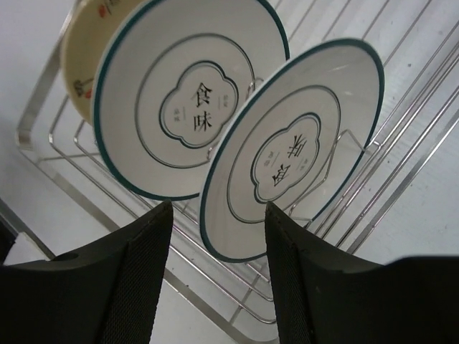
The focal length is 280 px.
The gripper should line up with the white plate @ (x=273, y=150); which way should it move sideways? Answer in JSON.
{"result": "right"}
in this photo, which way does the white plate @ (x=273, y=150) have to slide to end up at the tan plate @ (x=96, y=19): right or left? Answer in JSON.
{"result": "left"}
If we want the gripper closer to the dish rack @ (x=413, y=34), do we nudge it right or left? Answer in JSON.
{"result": "right"}
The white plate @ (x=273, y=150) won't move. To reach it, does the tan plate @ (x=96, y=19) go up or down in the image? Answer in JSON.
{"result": "down"}
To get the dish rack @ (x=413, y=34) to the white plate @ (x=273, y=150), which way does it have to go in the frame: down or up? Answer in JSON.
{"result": "down"}
